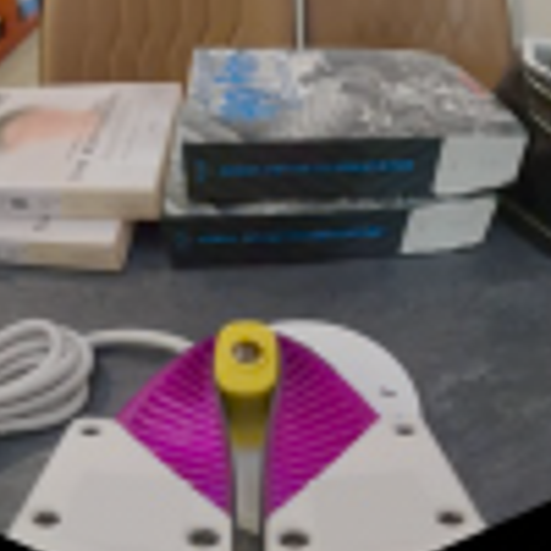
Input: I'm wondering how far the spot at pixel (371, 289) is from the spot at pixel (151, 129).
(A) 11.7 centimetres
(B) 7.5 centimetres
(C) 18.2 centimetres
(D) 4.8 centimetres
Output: (C)
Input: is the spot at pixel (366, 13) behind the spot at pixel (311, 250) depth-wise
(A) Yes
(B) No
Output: (A)
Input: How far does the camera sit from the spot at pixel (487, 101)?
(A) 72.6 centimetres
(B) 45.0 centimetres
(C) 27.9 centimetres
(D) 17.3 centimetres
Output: (C)
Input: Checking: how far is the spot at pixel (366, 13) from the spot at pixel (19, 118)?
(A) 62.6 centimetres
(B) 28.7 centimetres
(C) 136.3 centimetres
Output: (A)
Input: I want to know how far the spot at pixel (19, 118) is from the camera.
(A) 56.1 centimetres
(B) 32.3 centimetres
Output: (B)
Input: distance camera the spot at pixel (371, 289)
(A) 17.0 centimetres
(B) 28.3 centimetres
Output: (B)
